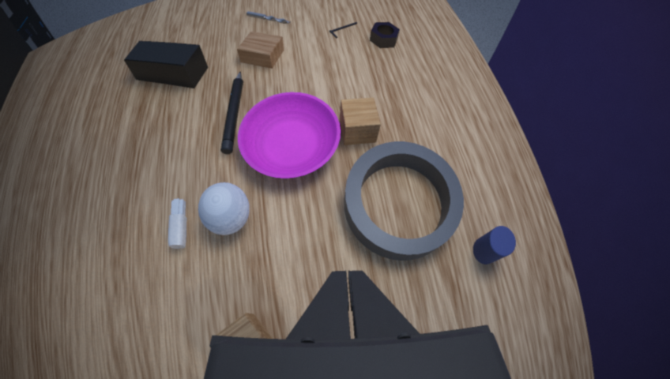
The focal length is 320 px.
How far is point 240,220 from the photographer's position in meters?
0.242

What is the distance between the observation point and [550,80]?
514mm

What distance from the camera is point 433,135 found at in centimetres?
31.0

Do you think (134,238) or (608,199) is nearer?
(134,238)

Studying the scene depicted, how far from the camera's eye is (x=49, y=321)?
0.709ft

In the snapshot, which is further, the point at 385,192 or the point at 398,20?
the point at 398,20

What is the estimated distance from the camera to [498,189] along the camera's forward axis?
288 mm

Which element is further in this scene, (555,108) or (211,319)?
(555,108)

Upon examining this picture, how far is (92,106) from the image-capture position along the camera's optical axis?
322 mm

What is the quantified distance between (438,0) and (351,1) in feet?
0.449

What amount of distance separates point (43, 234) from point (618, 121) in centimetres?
81.2

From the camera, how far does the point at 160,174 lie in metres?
0.285

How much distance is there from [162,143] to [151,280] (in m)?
0.142

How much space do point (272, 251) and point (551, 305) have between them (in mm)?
264

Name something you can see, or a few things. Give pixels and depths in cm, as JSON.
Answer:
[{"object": "cylinder", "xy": [494, 245], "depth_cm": 23.0}, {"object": "block", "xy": [359, 121], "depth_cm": 27.6}, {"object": "plug", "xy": [177, 224], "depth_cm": 25.1}, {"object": "marker", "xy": [231, 115], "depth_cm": 30.0}, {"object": "bowl", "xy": [288, 135], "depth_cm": 30.0}, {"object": "ball", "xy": [223, 208], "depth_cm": 23.1}]

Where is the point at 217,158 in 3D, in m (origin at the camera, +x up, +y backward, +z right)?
(0.030, -0.294, -0.113)

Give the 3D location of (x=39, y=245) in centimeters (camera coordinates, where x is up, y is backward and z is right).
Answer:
(-6.3, -24.7, -33.1)

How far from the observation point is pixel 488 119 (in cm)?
32.2
